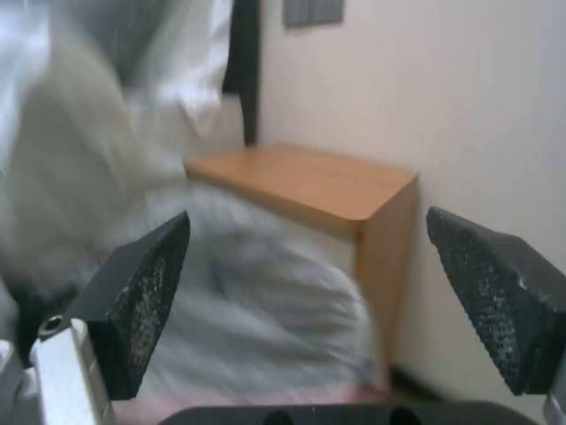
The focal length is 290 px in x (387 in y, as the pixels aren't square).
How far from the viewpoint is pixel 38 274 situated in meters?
0.36

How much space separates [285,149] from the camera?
750 millimetres

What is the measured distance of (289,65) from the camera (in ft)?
2.56

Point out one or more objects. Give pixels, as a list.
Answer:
- bag (253, 319)

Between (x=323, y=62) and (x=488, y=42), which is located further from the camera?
(x=323, y=62)

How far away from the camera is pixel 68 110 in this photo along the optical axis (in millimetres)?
286

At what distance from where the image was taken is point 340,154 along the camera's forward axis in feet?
2.40

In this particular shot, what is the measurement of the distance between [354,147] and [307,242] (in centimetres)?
33.0

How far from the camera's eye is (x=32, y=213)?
0.32 m

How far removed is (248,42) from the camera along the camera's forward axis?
2.668ft

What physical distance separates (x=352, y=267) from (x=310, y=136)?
424mm

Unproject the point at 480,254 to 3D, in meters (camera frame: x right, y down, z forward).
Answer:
(0.063, 0.010, 0.091)

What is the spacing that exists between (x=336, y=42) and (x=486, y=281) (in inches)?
27.11

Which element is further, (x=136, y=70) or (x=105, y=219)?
(x=136, y=70)

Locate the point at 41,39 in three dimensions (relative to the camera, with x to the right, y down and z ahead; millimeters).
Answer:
(-223, -120, 261)

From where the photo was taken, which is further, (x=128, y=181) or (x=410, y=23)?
(x=410, y=23)

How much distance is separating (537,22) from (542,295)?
1.975ft

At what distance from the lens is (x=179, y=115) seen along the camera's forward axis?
19.33 inches
